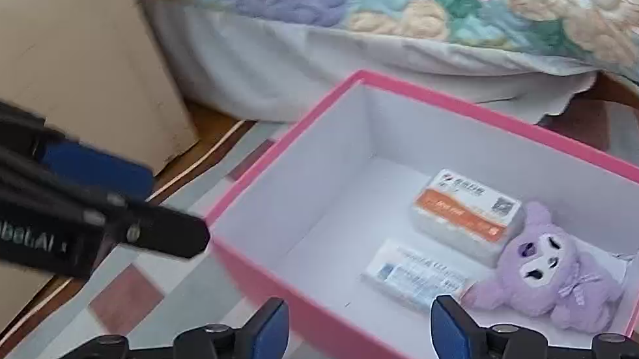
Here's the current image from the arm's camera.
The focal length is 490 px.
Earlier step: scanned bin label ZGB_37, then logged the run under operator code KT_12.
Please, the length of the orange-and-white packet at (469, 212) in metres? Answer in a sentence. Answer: Measured end to end, the orange-and-white packet at (469, 212) is approximately 0.086 meters.
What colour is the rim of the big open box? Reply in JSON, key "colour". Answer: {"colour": "pink"}
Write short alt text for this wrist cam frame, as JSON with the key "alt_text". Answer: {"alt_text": "Robot gripper beside an open box holding a plush toy and two small packets, with a floral bedspread behind"}
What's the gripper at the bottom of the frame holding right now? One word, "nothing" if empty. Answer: Nothing
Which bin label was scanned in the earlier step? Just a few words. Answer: Bin label ZGB_37
